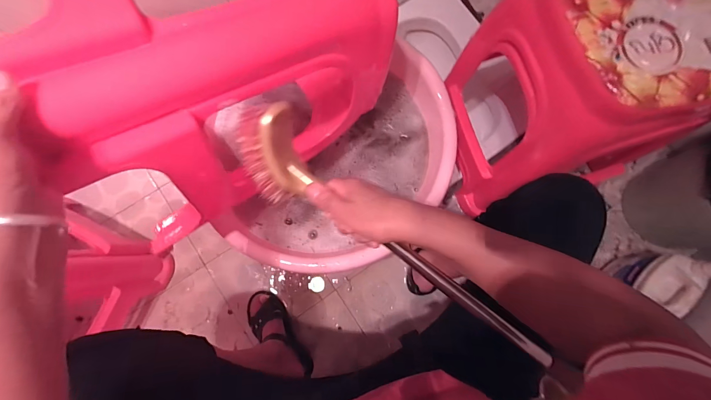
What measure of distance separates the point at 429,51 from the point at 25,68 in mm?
969

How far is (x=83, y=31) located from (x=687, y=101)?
2.179 ft

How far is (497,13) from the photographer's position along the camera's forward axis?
55.8 centimetres

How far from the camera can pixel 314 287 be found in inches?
33.43

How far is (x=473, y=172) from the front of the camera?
2.506 ft

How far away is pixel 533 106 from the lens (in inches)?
21.02

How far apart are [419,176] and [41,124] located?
644 millimetres

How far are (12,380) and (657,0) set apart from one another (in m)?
0.746

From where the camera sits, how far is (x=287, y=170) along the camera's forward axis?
365 mm

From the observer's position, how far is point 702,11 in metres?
0.409

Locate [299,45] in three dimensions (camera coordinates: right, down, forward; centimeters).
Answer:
(-6.7, -18.5, 39.6)

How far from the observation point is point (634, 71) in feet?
1.352

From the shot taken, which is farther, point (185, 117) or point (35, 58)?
point (185, 117)

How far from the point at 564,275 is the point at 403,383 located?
0.213 meters

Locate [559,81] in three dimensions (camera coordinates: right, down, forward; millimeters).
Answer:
(288, -169, 468)

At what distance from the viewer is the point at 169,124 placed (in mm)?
352

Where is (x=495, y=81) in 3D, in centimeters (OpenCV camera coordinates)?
(39.8, -33.6, 93.6)

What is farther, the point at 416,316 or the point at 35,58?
the point at 416,316

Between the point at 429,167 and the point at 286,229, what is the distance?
35.3cm

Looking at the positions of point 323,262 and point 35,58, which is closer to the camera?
point 35,58

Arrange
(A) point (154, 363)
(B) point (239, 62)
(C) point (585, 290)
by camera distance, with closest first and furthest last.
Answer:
(C) point (585, 290) → (B) point (239, 62) → (A) point (154, 363)

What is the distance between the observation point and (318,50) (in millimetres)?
413

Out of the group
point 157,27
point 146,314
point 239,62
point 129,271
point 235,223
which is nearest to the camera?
point 157,27
